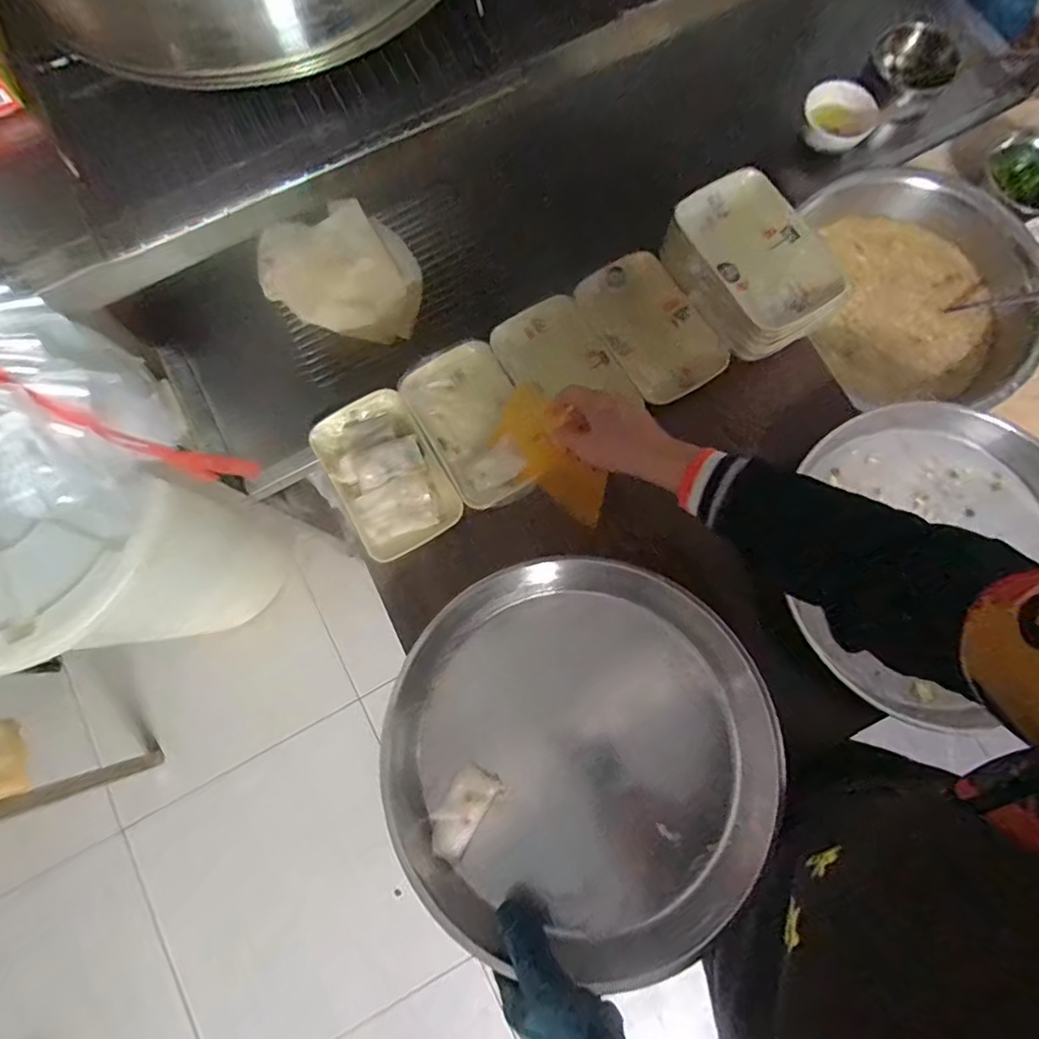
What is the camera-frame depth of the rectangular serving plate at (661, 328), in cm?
65.8
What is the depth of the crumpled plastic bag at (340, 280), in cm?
81.9
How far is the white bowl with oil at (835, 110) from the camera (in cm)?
84.2
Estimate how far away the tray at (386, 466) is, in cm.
61.6
